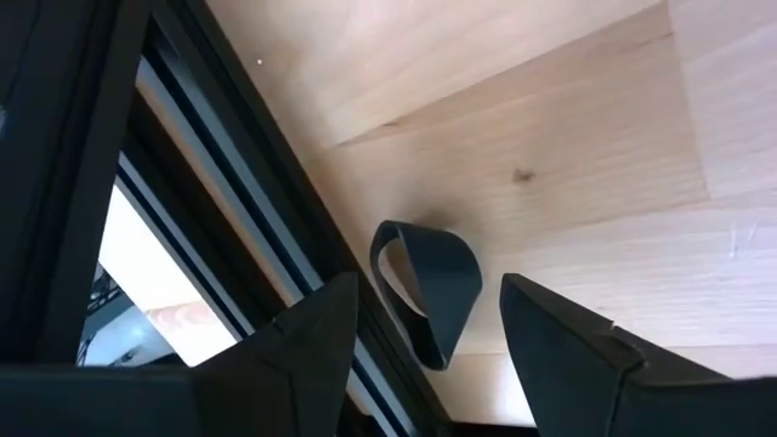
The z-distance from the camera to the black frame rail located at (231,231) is 15.7 centimeters.
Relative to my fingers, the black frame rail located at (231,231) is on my left.
